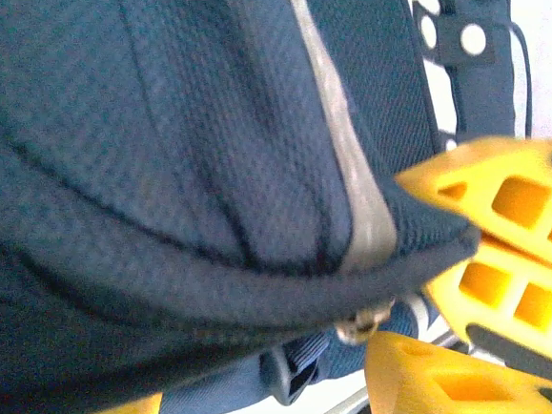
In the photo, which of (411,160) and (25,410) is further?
(411,160)

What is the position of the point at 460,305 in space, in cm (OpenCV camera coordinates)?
(4.7, 2.5, 9.6)

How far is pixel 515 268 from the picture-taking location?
91 mm

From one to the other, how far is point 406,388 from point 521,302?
0.154 feet

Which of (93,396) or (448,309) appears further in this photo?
(448,309)

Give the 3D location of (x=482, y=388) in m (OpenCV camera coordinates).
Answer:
(0.039, 0.034, 0.071)

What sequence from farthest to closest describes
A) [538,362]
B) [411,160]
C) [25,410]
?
[411,160]
[538,362]
[25,410]

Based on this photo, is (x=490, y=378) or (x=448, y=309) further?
(x=448, y=309)

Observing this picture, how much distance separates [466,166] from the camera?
0.10 metres

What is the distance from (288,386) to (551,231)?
10.5 cm

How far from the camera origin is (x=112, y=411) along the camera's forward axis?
0.203 feet

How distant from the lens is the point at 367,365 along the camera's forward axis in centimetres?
9.2

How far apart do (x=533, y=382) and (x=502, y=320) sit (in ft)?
0.09

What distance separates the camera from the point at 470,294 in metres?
0.10

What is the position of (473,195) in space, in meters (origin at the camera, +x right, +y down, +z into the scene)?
(0.049, -0.003, 0.094)

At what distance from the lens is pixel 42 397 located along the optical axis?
0.06 meters

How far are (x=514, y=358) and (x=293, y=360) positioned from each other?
0.250ft

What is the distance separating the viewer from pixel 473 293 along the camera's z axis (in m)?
0.10

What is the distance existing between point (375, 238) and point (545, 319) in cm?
5.0

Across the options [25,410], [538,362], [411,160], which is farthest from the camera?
[411,160]

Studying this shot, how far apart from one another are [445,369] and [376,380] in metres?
0.02

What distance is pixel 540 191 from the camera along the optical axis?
0.09m

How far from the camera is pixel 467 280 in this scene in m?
0.10
